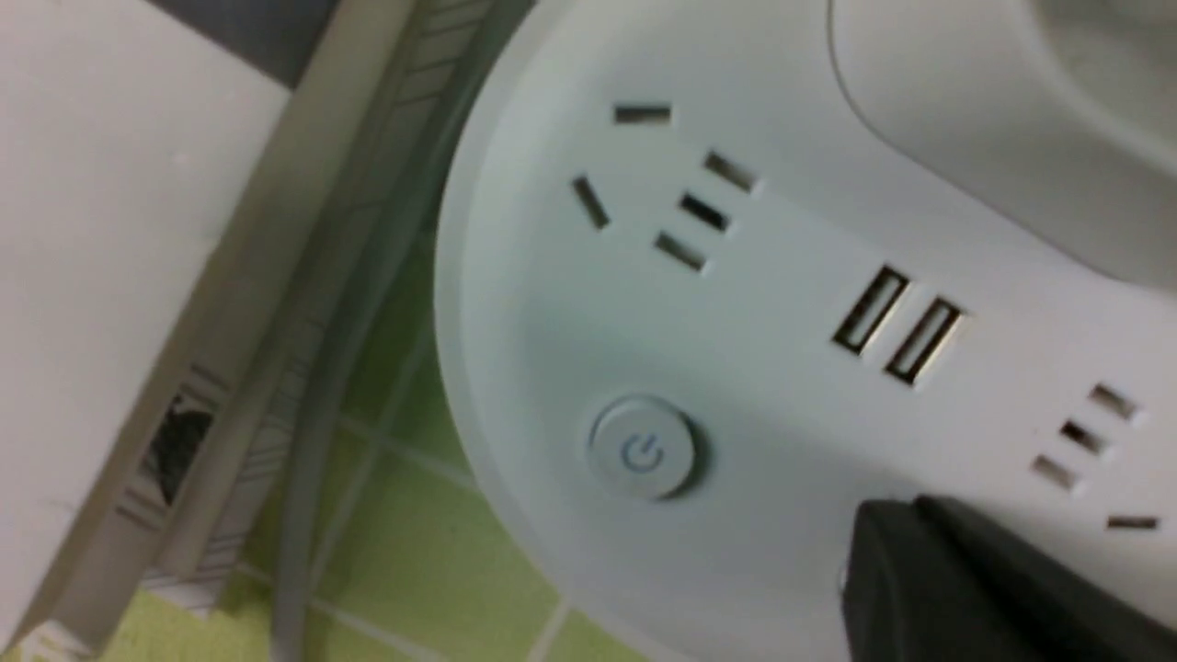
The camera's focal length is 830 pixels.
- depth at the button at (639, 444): 12.2 cm.
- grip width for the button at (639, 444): 1.6 cm.
